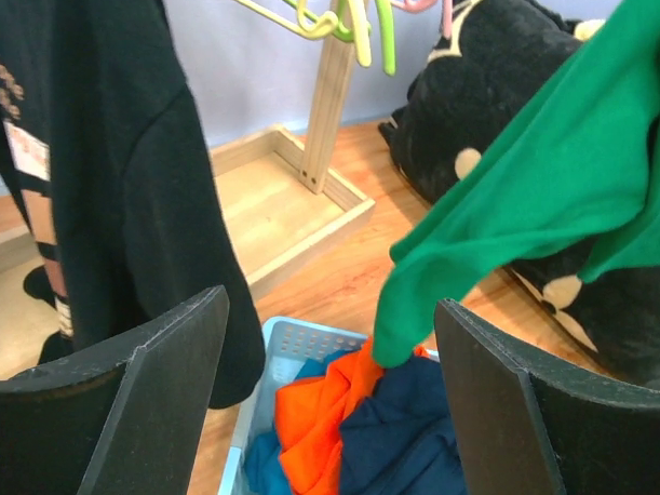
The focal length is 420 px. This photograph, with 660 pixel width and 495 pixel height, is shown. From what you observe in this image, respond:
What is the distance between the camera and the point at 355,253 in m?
0.670

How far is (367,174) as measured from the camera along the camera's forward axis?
2.627 ft

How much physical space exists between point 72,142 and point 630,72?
0.286m

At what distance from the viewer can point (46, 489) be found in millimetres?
62

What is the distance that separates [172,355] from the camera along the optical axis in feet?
0.330

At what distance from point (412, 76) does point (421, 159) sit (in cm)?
32.4

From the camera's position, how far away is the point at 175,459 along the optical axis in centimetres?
10.4

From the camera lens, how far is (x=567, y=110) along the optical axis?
0.239 meters

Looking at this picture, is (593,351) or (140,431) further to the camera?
(593,351)

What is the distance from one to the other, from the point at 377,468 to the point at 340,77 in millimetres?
470

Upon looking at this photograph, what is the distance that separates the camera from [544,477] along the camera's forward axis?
2.80 inches

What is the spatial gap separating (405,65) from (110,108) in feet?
2.764

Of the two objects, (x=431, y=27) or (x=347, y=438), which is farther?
(x=431, y=27)

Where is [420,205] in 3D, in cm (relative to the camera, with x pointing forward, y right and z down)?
(77.6, 16.7, -7.6)

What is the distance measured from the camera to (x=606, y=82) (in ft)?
0.758

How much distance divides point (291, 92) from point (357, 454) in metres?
0.645

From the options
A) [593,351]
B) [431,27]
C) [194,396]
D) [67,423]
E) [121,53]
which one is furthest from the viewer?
[431,27]

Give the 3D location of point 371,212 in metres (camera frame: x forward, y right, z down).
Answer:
(0.688, 0.067, -0.057)

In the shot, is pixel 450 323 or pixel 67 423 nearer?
pixel 67 423

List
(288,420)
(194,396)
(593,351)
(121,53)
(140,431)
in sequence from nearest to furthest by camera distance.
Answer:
(140,431)
(194,396)
(121,53)
(288,420)
(593,351)

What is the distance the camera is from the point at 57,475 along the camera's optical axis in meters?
0.063

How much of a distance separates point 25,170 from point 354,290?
0.426 meters

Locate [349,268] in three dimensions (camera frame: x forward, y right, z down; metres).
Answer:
(0.647, 0.030, 0.032)
